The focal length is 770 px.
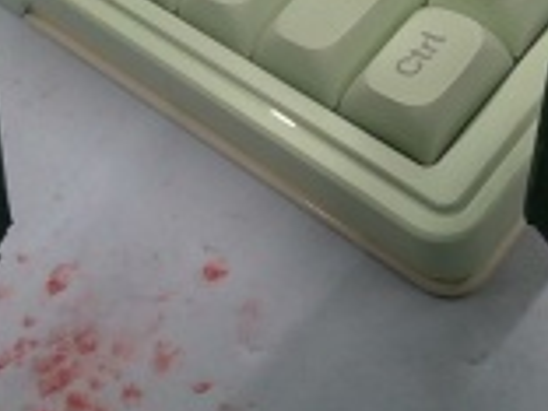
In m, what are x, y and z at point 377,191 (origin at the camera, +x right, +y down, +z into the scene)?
(0.016, -0.002, 0.118)

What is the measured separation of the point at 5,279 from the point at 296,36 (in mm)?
78

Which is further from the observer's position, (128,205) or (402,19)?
(128,205)

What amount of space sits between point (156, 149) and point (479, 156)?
0.228 ft

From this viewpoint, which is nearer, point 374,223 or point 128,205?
point 374,223

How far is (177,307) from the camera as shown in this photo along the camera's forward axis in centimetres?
14.0

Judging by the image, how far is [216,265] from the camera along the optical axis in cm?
14.2

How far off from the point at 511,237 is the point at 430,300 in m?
0.017

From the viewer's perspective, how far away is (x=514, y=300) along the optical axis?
12.7 centimetres

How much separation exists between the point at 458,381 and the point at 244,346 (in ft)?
0.118

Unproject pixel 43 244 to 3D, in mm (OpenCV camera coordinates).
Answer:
(-47, 8, 154)

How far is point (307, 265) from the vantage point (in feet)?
0.453

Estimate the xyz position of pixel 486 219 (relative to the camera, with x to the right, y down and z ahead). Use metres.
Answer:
(0.031, 0.002, 0.115)

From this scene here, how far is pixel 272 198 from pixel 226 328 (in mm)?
26

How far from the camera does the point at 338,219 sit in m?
0.134

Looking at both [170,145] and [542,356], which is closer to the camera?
[542,356]

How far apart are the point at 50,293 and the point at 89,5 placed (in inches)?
2.24

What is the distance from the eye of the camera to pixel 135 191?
15.4 cm

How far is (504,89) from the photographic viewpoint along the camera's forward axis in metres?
0.118

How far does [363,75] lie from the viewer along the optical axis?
118 millimetres

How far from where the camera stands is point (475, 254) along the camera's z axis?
4.71 inches
